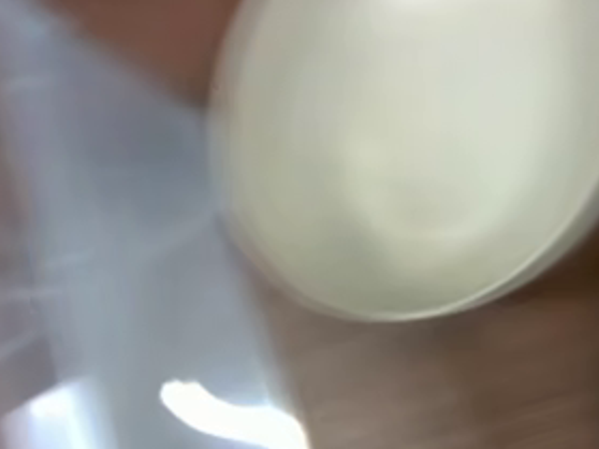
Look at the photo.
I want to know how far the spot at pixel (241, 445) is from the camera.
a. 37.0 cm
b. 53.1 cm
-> a
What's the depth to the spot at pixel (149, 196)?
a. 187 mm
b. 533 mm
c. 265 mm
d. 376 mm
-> d
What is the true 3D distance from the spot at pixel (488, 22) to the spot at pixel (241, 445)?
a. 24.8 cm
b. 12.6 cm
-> a
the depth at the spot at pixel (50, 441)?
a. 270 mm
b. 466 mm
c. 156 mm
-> b
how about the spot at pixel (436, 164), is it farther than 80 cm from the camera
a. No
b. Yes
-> a
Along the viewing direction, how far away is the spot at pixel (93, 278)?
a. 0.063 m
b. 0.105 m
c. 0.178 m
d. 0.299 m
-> d
